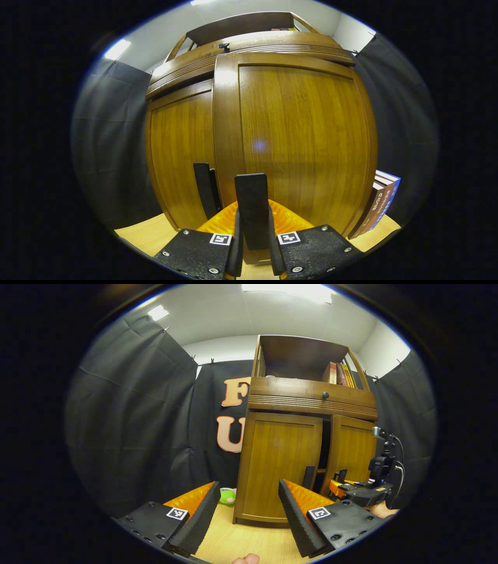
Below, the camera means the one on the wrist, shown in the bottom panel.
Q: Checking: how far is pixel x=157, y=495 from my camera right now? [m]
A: 0.586 meters
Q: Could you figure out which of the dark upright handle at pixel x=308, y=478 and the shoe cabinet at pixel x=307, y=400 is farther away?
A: the shoe cabinet
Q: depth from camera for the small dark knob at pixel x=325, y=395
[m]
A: 0.378 meters
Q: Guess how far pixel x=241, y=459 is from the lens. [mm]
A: 437 millimeters
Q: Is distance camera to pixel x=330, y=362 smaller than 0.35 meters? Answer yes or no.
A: no
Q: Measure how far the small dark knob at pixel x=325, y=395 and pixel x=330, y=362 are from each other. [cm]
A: 42.8 centimeters
